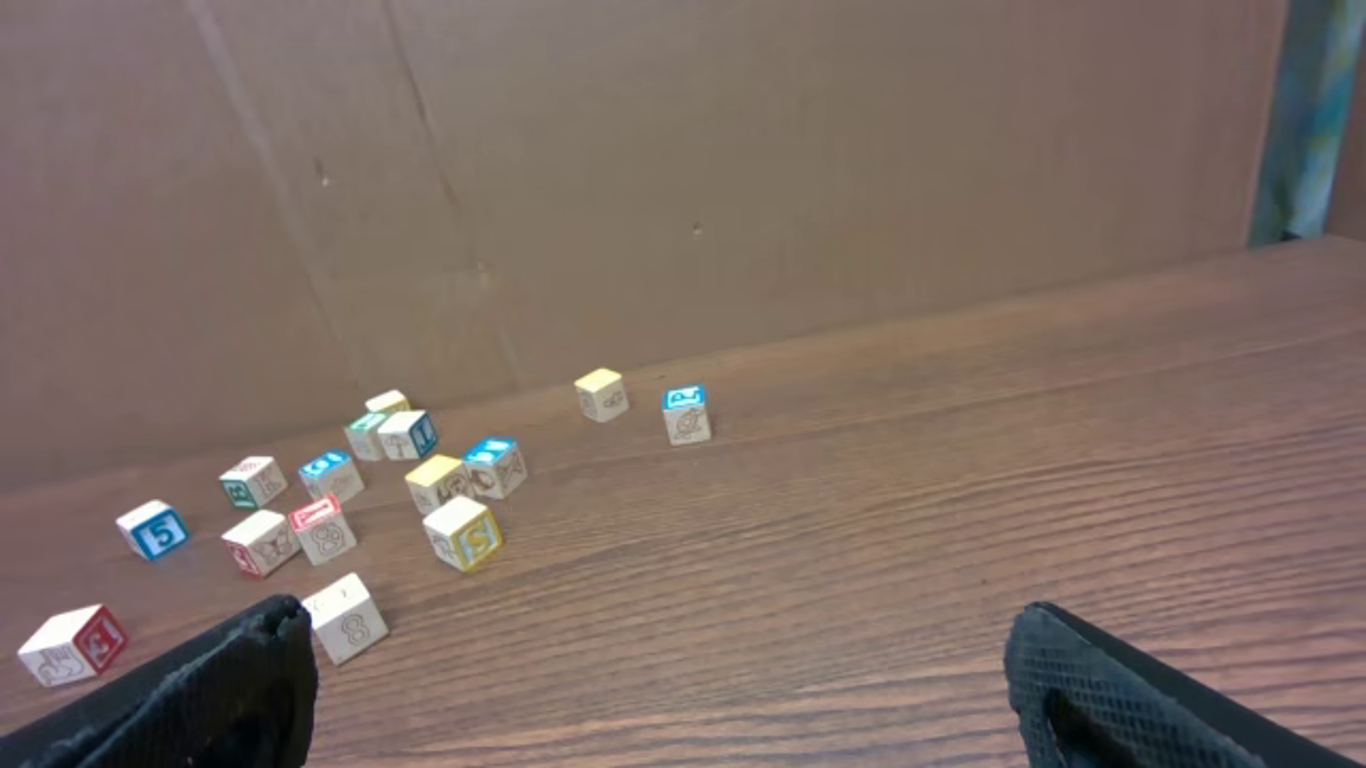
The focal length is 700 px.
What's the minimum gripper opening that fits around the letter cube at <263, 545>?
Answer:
4.0 centimetres
